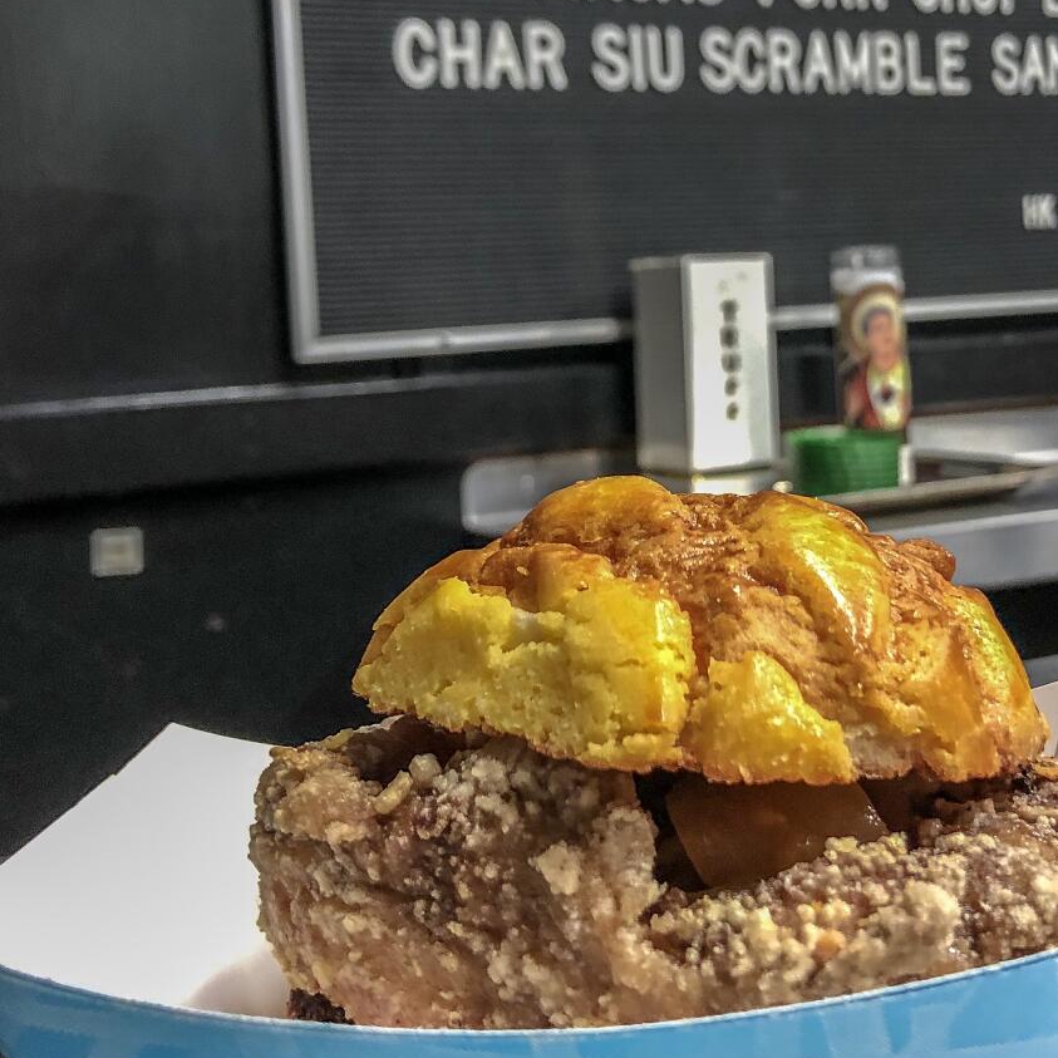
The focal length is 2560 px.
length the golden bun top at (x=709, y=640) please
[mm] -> Around 96 mm.
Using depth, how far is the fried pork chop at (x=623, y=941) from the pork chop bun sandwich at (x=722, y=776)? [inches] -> Around 1.1 in.
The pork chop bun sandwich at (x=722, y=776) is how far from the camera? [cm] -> Around 36.9 cm.
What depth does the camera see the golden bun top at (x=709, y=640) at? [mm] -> Around 379 mm.
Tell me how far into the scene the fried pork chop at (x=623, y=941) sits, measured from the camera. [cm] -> Around 36.6 cm.
